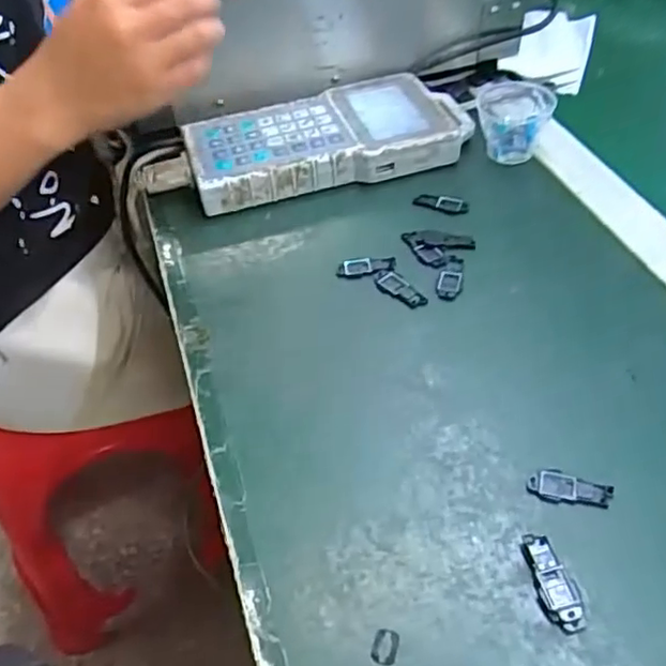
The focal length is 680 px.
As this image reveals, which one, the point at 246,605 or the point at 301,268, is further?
the point at 301,268

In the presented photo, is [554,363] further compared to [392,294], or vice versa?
[392,294]

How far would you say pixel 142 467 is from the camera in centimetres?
114.4

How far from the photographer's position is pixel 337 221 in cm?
49.7

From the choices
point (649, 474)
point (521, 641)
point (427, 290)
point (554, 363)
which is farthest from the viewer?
point (427, 290)

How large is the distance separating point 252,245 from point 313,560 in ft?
0.77

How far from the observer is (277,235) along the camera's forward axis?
0.49 m

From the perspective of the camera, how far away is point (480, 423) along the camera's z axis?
14.51 inches

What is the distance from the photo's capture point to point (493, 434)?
0.36 metres

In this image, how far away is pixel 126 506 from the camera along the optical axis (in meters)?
1.13

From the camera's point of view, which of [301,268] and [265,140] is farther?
[265,140]

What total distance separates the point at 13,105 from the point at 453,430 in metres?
0.35

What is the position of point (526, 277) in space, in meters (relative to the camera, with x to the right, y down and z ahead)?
(0.126, -0.036, 0.443)

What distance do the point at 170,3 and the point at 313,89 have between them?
0.17 metres

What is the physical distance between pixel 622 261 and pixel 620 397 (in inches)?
4.56

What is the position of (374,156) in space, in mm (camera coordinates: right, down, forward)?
(31, -131, 505)

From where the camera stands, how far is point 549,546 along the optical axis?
1.036ft

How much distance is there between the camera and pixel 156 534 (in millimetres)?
1117

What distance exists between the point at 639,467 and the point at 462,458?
88 millimetres

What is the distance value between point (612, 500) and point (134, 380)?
45.4cm

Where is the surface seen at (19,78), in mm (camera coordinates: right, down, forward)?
(-208, -169, 451)

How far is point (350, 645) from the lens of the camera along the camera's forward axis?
297 millimetres

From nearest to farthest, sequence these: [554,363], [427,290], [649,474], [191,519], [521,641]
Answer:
[521,641] < [649,474] < [554,363] < [427,290] < [191,519]
